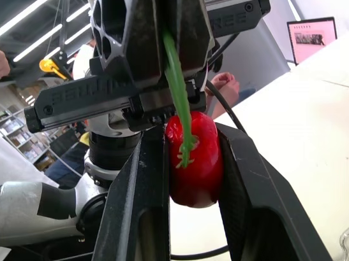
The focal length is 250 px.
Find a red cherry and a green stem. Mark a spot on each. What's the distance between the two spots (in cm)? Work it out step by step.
Red cherry: pixel (196, 161), depth ≈ 7.1 cm
Green stem: pixel (177, 88), depth ≈ 6.6 cm
Offset in the image plane ≈ 2.1 cm
Depth offset = 7.1 - 6.6 = 0.5 cm
Total distance = √(offset in the image plane² + depth offset²) = √(2.1² + 0.5²) = 2.2 cm
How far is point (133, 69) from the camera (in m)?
0.065
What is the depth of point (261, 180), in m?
0.061
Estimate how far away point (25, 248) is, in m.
0.264
